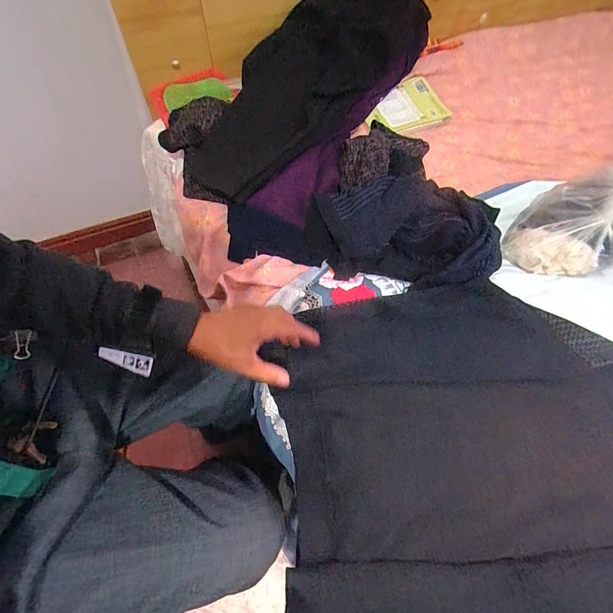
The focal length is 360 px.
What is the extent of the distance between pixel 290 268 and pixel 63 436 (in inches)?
16.08

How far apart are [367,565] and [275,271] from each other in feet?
1.496

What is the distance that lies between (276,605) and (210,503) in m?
0.570

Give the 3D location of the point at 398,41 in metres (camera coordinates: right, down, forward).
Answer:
(0.169, -0.486, 0.654)

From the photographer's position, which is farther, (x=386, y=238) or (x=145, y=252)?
(x=145, y=252)

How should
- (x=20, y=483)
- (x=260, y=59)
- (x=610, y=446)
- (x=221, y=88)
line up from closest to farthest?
(x=20, y=483)
(x=610, y=446)
(x=260, y=59)
(x=221, y=88)

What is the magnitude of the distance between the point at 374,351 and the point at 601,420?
1.113 feet

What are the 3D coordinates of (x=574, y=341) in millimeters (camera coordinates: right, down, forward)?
(421, 56, 561)

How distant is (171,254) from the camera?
42.84 inches

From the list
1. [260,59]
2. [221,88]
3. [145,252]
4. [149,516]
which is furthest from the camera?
[145,252]

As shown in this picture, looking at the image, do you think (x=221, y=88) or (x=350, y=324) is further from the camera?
(x=221, y=88)

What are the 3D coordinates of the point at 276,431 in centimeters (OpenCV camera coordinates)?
(-4.9, 20.2, 57.3)

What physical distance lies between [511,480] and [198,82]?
846 millimetres

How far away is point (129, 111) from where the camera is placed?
1019mm

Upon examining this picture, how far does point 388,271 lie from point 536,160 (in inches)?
18.68

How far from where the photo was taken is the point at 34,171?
3.468 feet

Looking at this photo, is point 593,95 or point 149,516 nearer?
point 149,516

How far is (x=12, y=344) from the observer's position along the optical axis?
0.382 m

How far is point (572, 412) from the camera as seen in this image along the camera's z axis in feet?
1.699

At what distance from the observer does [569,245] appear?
2.054 feet

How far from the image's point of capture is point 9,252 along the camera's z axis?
358 millimetres

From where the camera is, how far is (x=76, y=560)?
0.381 m

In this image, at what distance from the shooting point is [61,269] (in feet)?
1.263
